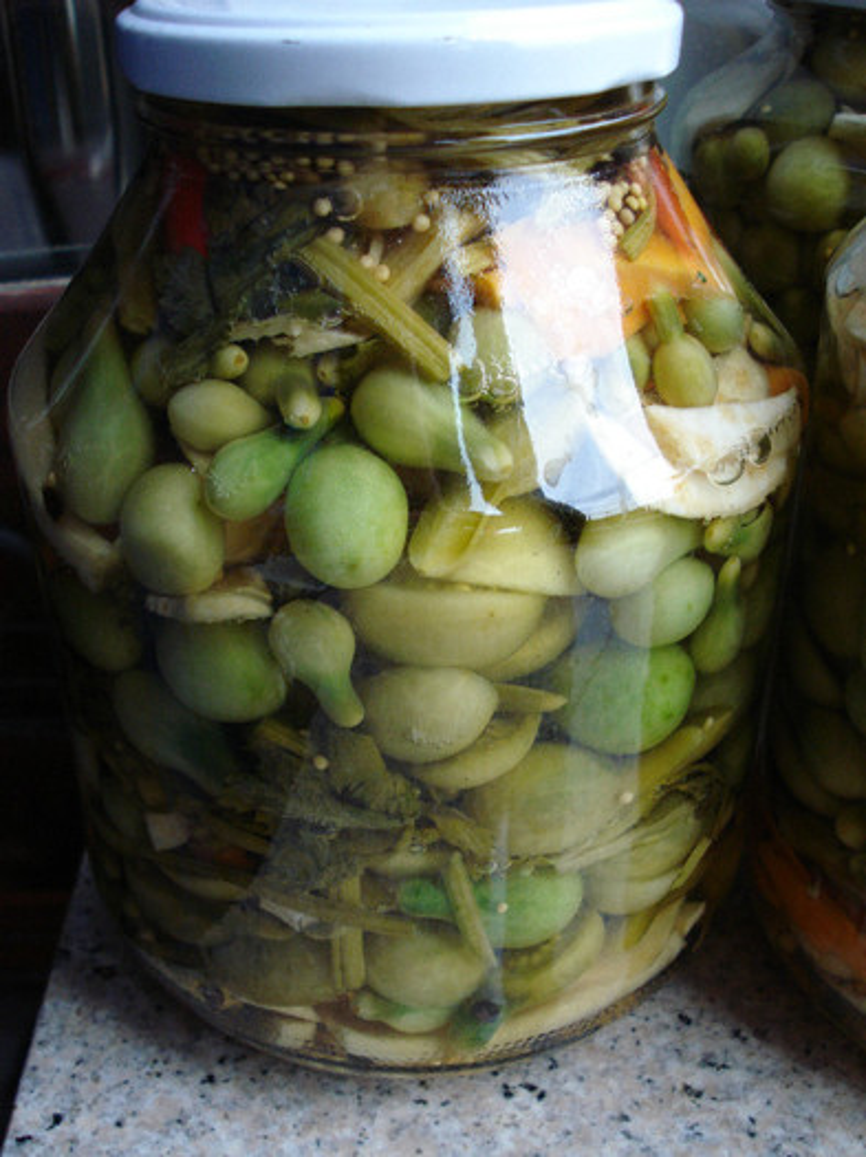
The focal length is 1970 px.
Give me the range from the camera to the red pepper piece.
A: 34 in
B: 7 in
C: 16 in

C

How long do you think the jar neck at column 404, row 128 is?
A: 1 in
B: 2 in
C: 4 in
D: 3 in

C

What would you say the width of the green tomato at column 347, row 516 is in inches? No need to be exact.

1 in

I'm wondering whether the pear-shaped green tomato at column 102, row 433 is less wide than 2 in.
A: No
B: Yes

B

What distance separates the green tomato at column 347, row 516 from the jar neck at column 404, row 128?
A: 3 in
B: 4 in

A

